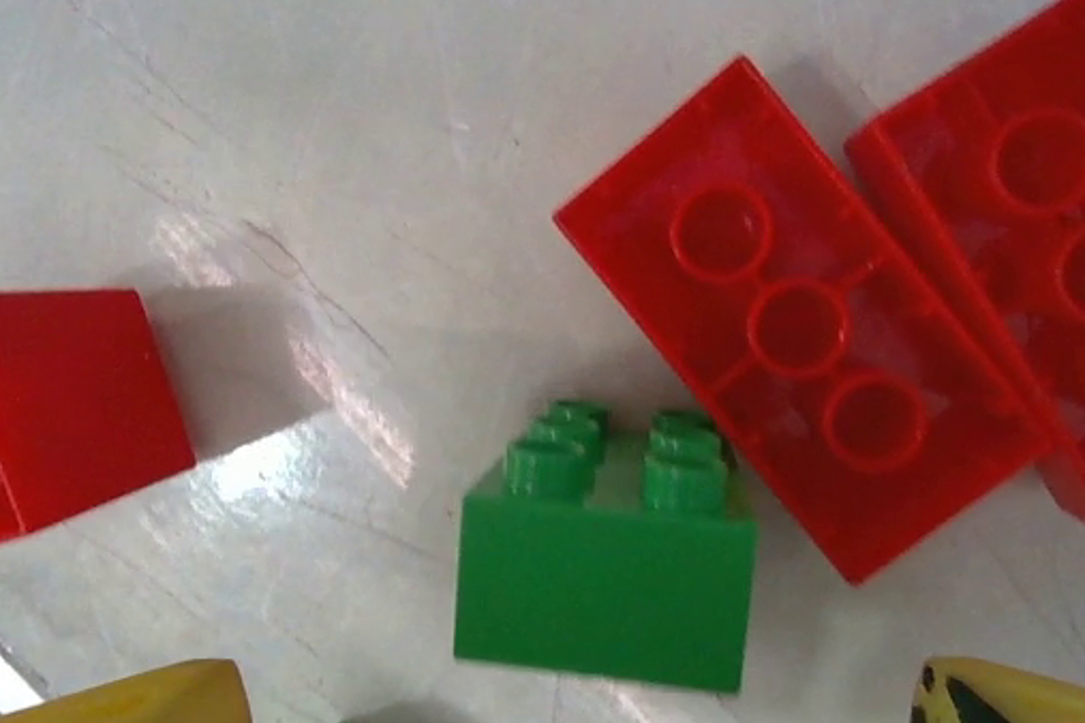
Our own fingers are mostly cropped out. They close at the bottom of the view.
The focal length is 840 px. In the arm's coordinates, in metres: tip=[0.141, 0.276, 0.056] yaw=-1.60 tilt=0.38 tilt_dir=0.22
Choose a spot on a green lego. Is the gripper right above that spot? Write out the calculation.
Green lego: pixel (606, 544)
Spot straight below the gripper: (579, 704)
Error right in the picture ≈ 0.003 m
Error up in the picture ≈ 0.019 m
Picture right, in the arm's axes = (cos(yaw), sin(yaw)) = (cos(-1.60), sin(-1.60)) = (-0.029, -1.000)
Picture up, in the arm's axes = (-sin(yaw), cos(yaw)) = (1.000, -0.029)
Move = error right * picture right + error up * picture up = 0.003 * (-0.029, -1.000) + 0.019 * (1.000, -0.029) = (0.019, -0.004) m
Goal = tip + move = (0.141, 0.276) + (0.019, -0.004) = (0.160, 0.272) m
Length of the move = sqrt(0.019^2 + (-0.004)^2) = 0.019 m
Lined up (within 0.02 m)? 0.019 < 0.02, so yes
